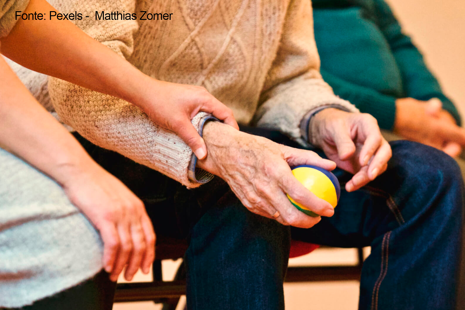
the yellow and blue stress ball at (317, 185) aperture needed = 3 in
the yellow and blue stress ball at (317, 185) distance from viewpoint = 26 in
